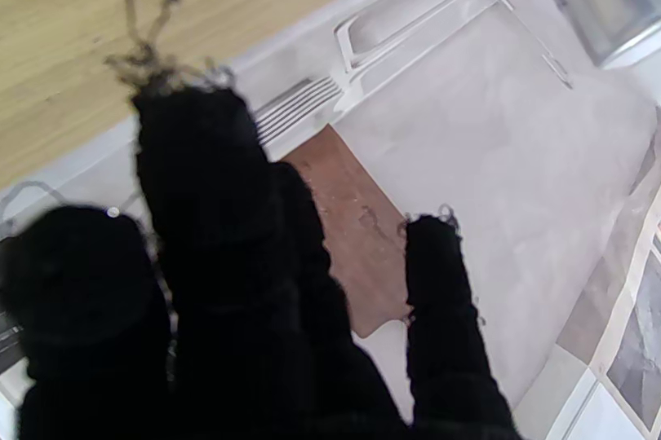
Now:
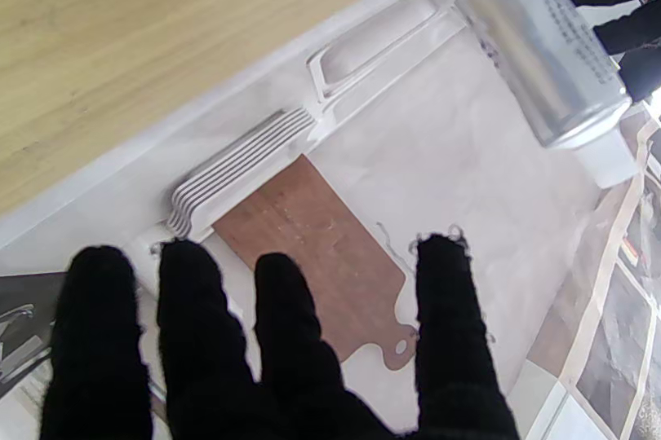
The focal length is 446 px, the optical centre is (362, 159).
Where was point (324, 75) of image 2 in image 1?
[352, 44]
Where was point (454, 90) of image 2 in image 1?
[485, 66]
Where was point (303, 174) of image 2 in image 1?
[328, 145]
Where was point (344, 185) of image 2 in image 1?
[370, 159]
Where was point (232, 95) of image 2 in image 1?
[257, 64]
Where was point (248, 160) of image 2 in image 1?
[273, 129]
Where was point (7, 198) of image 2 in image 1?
[33, 155]
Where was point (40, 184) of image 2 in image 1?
[66, 144]
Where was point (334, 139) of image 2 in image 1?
[361, 111]
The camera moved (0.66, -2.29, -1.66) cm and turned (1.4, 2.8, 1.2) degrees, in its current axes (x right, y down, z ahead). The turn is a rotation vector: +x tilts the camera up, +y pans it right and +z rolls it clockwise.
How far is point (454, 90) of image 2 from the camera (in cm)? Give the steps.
Match in image 1: (485, 66)
Lens distortion: small
Without the rotation = (485, 66) rotated by (-1.4, -2.8, -1.2) degrees = (459, 76)
Shift in y = 76 - 90 = -14 px
Pixels from centre = 76 - 159 = -83 px
Depth = (focal length * move down - pixels from centre * move ahead) / shift = (446 * (-2.29) - (-83) * (-1.66)) / (-14) = (-1021.34 - 137.78) / (-14) = -1159.12 / (-14) = 82.8 cm
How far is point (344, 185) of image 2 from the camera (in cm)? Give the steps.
Match in image 1: (370, 159)
Lens distortion: small
Without the rotation = (370, 159) rotated by (-1.4, -2.8, -1.2) degrees = (348, 170)
Shift in y = 170 - 185 = -15 px
Pixels from centre = 170 - 159 = 11 px
Depth = (focal length * move down - pixels from centre * move ahead) / shift = (446 * (-2.29) - 11 * (-1.66)) / (-15) = (-1021.34 - (-18.26)) / (-15) = -1003.08 / (-15) = 66.9 cm
